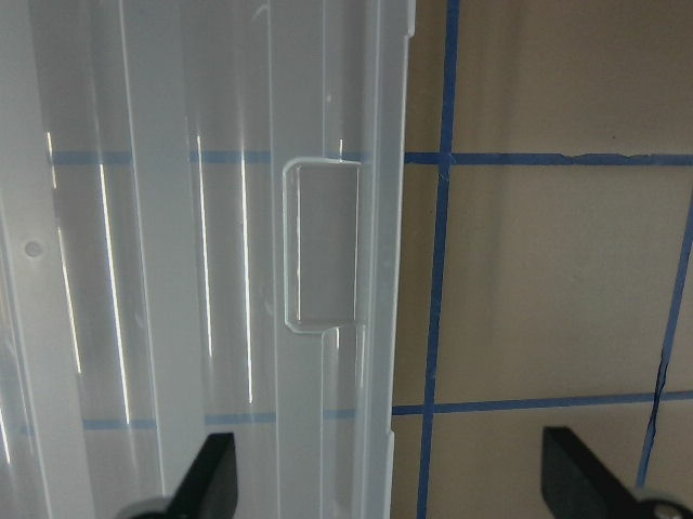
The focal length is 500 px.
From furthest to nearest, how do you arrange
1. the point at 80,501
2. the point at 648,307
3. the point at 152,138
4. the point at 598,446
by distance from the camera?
the point at 598,446
the point at 648,307
the point at 80,501
the point at 152,138

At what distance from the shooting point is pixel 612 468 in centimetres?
53.4

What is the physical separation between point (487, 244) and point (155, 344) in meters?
0.30

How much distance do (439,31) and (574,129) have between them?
0.14m

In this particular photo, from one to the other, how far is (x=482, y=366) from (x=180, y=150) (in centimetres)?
33.3

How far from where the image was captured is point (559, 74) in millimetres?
417

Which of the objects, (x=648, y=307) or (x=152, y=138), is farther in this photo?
(x=648, y=307)

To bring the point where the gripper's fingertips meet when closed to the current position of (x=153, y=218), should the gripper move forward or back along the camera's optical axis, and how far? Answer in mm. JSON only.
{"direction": "forward", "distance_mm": 246}

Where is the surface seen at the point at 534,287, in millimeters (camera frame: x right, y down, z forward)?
(172, 26, 467)

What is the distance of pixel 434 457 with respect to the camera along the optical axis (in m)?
0.51

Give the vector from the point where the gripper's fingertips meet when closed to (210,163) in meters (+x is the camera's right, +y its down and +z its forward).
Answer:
(-0.122, -0.134, 0.243)

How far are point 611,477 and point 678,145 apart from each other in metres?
0.43

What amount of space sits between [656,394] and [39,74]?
625 millimetres

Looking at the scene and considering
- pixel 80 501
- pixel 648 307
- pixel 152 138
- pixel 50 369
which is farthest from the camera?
pixel 648 307

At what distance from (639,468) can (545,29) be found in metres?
0.46

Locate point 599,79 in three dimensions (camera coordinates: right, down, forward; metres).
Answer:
(0.210, -0.152, 0.422)

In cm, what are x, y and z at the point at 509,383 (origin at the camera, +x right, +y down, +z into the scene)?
(15.7, 12.1, 49.2)

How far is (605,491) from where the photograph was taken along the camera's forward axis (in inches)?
4.37

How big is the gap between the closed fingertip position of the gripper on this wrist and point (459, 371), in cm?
33.9

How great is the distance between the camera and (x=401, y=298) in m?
0.46

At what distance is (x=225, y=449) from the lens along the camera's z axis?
13.4 centimetres

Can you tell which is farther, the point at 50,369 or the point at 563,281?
the point at 563,281

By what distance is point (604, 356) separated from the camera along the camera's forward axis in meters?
0.49

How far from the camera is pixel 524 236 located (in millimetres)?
452

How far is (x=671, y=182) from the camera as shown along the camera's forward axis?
1.488 ft

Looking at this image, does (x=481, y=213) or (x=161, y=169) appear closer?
(x=161, y=169)

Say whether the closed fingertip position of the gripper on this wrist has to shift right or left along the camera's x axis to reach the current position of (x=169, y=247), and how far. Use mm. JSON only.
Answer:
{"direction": "left", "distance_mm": 159}
